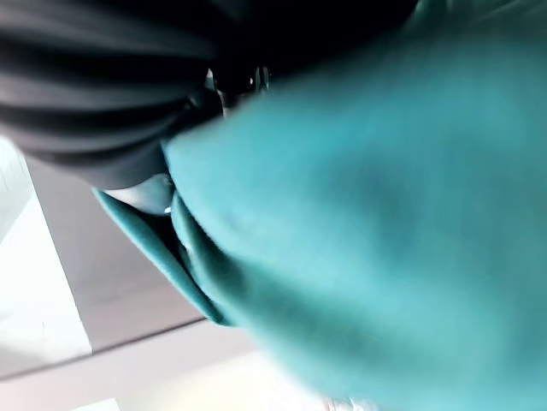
Input: farther from camera: pixel (201, 126) or pixel (125, 199)?
Output: I think pixel (125, 199).
Input: quick q: pixel (126, 17) farther from cam than pixel (247, 83)? Answer yes or no.
Output: no
Input: Say whether pixel (280, 84) is located less than 4 inches from the camera that shot this. Answer yes or no.
Output: yes
Input: Please report the distance between the lens and pixel (342, 88).
Output: Pixel (342, 88) sits about 2.0 inches away.
Input: please estimate depth for pixel (484, 24)
Output: Pixel (484, 24) sits about 1.7 inches away.
Input: Distance between pixel (126, 17) and pixel (484, 24) please
Output: About 2.4 inches, straight-line.
Input: How far is pixel (280, 84) from pixel (125, 199)?
Output: Estimated: 2.4 inches.
